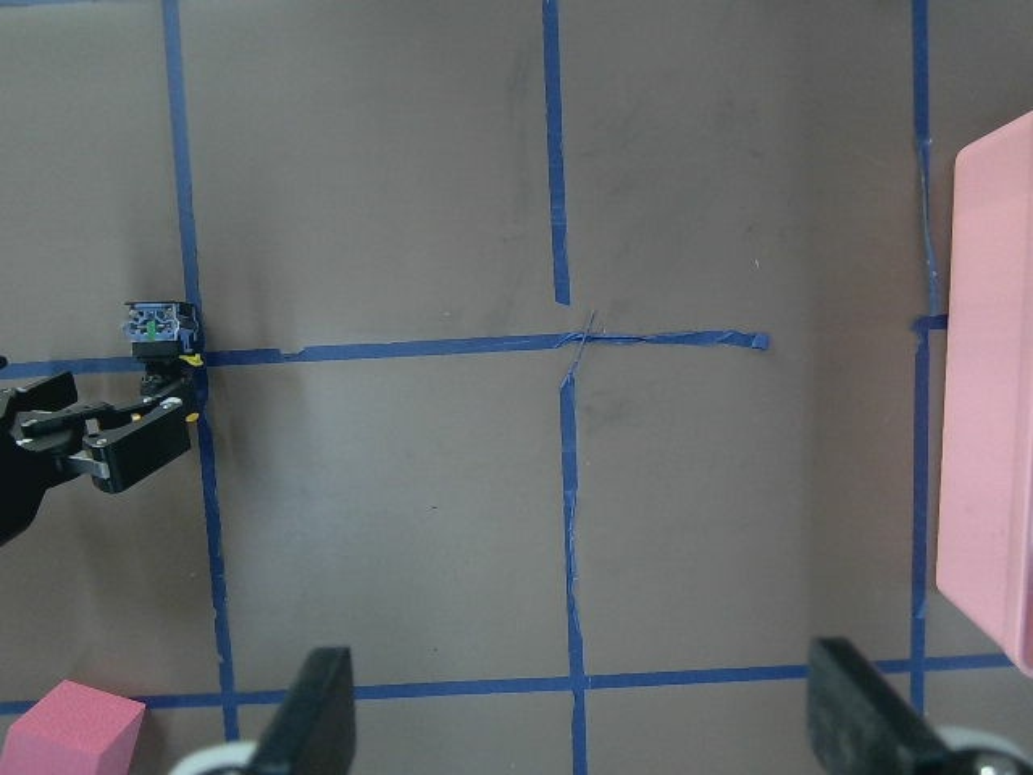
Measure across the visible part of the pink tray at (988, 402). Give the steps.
Real size ≈ 29.8 cm
Opposite edges: (984, 138), (984, 632)
Size in the image = 632 − 138 = 494 px
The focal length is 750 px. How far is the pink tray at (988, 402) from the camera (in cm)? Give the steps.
Depth = focal length × real size ÷ size in the image = 750 × 29.8 ÷ 494 = 45.2 cm
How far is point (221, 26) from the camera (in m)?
0.48
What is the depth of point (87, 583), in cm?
51.1
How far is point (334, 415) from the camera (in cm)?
50.1
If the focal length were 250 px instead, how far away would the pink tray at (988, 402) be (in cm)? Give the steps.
Depth = focal length × real size ÷ size in the image = 250 × 29.8 ÷ 494 = 15.1 cm
